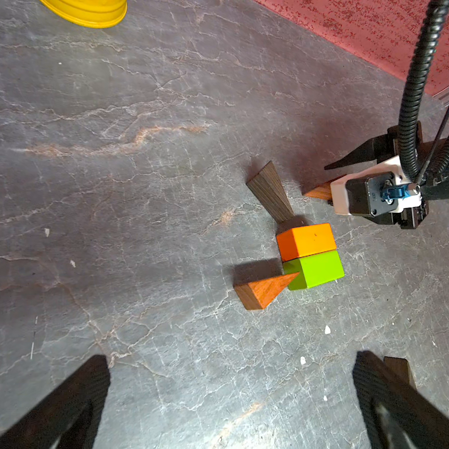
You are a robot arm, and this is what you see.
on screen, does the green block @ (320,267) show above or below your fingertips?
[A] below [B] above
[B] above
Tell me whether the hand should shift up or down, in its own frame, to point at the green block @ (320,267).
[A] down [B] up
[A] down
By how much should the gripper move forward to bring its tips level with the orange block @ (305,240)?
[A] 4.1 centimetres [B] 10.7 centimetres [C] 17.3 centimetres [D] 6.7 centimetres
[C] 17.3 centimetres
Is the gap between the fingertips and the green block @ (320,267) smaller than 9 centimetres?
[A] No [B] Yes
[A] No
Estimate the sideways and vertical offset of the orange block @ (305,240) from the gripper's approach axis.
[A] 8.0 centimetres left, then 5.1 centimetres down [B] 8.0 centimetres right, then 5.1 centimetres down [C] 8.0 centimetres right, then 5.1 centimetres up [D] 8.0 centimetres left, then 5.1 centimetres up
[B] 8.0 centimetres right, then 5.1 centimetres down
